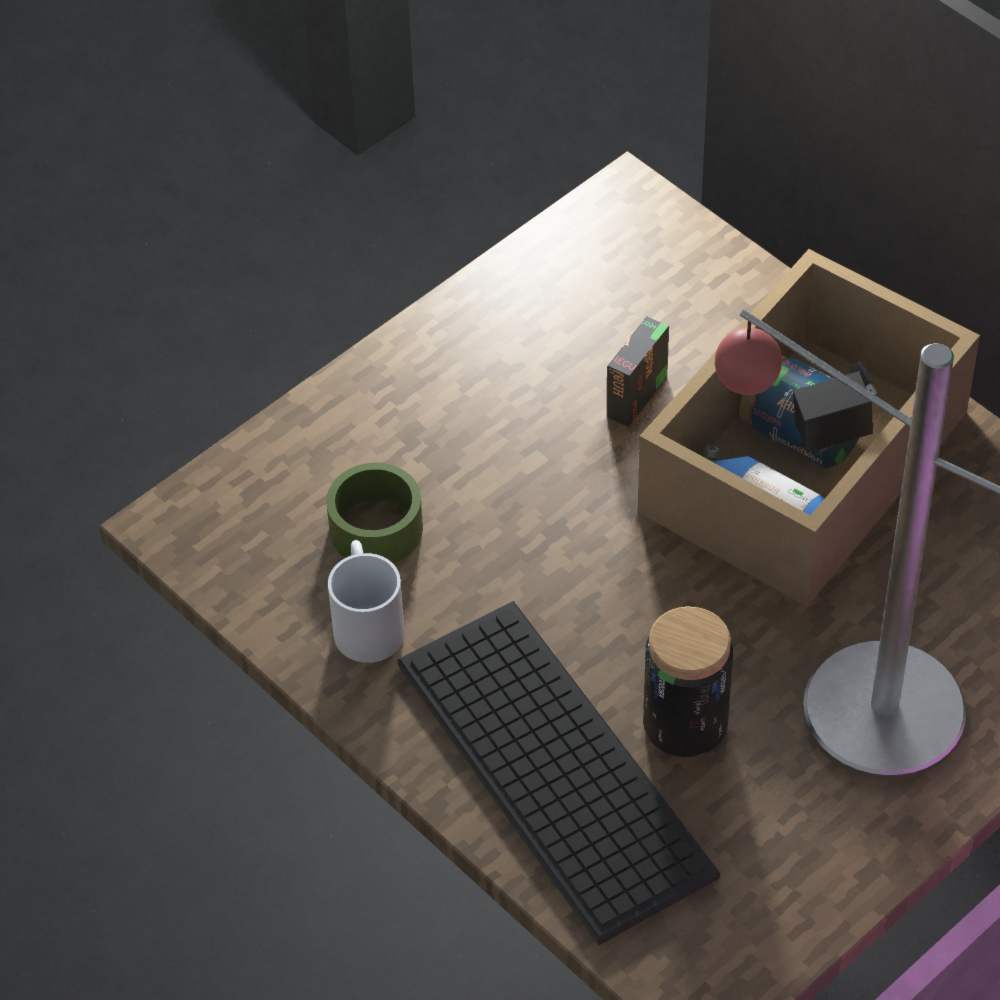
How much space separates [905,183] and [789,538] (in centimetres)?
52.4

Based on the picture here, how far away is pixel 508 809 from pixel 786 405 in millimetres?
512

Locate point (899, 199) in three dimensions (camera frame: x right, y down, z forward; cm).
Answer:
(42.8, -32.2, 309.3)

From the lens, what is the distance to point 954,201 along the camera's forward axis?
3.021 metres

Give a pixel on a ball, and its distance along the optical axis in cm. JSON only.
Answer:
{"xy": [748, 361], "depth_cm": 243.7}

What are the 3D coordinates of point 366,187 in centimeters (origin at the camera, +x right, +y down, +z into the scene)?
(-19.7, -46.2, 426.2)

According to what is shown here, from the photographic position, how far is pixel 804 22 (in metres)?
3.039

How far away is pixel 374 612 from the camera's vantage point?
8.874 feet

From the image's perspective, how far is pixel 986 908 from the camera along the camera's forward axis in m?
2.355

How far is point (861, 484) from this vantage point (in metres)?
2.753

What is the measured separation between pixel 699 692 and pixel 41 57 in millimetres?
2219

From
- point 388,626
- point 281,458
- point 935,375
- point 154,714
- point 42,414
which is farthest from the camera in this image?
point 42,414

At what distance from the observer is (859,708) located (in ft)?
8.877

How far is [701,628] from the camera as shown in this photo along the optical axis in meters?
2.610

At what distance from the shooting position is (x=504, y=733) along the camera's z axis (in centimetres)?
269.3

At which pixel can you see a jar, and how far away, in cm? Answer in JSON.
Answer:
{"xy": [687, 682], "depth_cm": 259.5}

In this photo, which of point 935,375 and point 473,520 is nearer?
point 935,375

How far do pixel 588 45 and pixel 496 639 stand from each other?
1879 mm
